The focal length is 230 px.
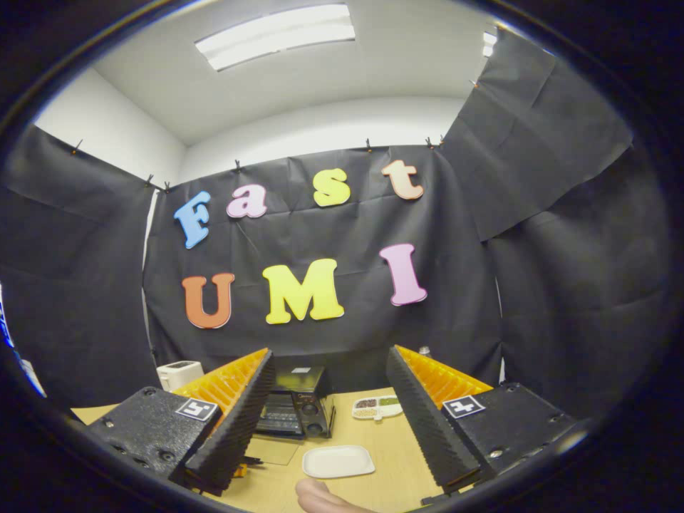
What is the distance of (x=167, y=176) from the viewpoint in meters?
1.500

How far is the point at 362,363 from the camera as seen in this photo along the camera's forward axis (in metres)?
0.897

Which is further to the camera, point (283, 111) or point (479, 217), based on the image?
point (283, 111)

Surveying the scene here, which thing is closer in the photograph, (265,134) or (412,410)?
(412,410)

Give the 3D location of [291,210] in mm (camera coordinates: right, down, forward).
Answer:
(-263, -277, 1169)

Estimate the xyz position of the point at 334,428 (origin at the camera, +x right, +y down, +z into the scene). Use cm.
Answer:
(-1.1, 55.0, 47.0)

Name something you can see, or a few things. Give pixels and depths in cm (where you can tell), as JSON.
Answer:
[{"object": "table", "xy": [382, 484]}, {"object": "oven", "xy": [298, 409], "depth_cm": 41.6}, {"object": "plate", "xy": [338, 461]}, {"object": "small sectioned dish", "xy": [377, 405], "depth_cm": 56.6}]

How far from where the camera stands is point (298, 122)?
5.517 ft

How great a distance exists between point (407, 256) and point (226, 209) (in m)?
0.998

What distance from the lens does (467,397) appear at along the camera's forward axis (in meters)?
0.069

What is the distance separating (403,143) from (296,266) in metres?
1.226

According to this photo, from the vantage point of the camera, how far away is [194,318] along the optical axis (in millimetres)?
948

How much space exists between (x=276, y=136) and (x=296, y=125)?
21.5 cm

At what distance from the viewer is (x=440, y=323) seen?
0.939m

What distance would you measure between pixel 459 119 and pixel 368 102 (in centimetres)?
120.1

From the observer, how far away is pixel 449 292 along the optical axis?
0.987 m

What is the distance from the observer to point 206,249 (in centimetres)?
106.9

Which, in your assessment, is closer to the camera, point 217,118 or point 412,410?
point 412,410
